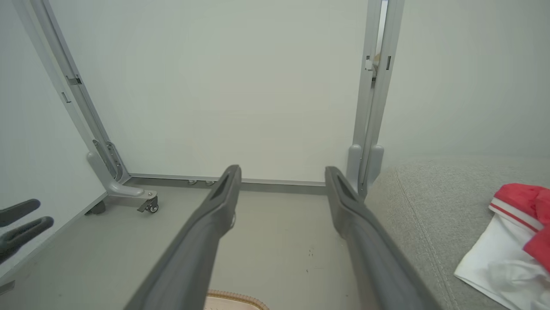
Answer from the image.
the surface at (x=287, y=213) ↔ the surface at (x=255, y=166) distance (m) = 0.224
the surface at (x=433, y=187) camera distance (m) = 0.336
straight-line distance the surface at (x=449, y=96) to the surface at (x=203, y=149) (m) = 0.838
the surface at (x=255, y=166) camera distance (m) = 0.835
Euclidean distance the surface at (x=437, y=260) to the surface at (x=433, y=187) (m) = 0.135
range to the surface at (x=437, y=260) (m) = 0.248
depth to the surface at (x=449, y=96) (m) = 0.584
